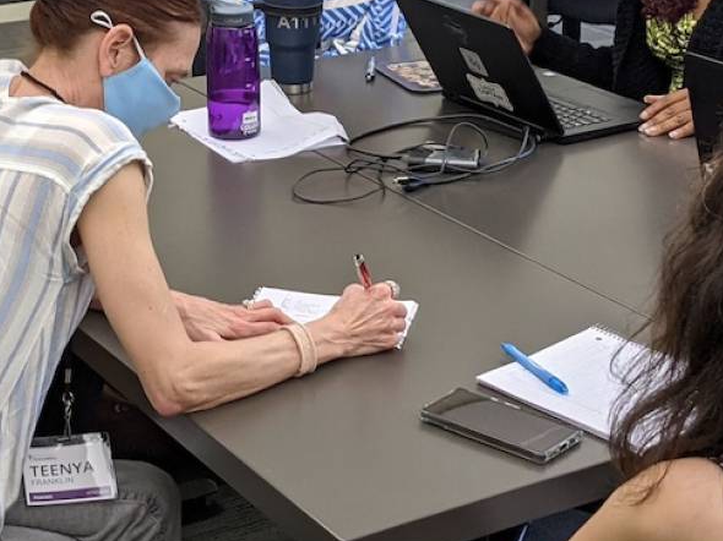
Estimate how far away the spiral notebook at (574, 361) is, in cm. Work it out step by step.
Edge pixels: (476, 377), (610, 436)
Physical size across the view: about 16.9 cm
Size in the image = sqrt((610 - 476)^2 + (436 - 377)^2) = 146 px
Focal length: about 1560 px
Depth = focal length * physical size / size in the image = 1560 * 16.9 / 146 = 180.6 cm
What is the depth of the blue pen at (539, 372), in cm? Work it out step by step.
Edge pixels: (501, 344), (568, 394)
Physical size across the view: about 9.7 cm
Size in the image = sqrt((568 - 501)^2 + (394 - 344)^2) = 84 px
Depth = focal length * physical size / size in the image = 1560 * 9.7 / 84 = 180.1 cm
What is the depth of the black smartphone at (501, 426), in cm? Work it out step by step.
Edge pixels: (434, 401), (571, 450)
Physical size across the view: about 15.9 cm
Size in the image = sqrt((571 - 434)^2 + (450 - 401)^2) = 145 px
Depth = focal length * physical size / size in the image = 1560 * 15.9 / 145 = 171.1 cm
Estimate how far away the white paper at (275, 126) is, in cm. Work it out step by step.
Edge pixels: (171, 119), (347, 140)
Physical size across the view: about 31.3 cm
Size in the image = sqrt((347 - 171)^2 + (140 - 119)^2) = 177 px
Depth = focal length * physical size / size in the image = 1560 * 31.3 / 177 = 275.9 cm
